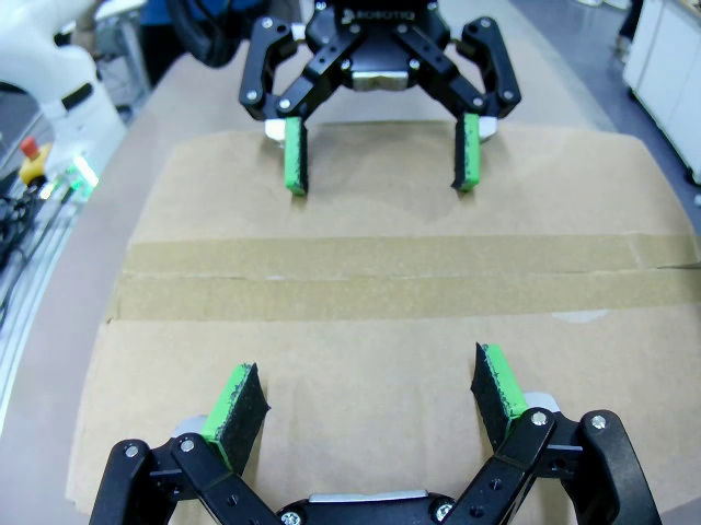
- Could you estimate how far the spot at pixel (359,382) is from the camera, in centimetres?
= 15.9
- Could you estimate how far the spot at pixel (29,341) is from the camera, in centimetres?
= 28.6
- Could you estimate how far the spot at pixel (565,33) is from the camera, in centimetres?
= 226.7
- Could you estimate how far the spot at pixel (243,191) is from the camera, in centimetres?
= 23.9
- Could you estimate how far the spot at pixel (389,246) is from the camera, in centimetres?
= 20.2
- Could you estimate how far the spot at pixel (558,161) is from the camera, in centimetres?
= 22.3
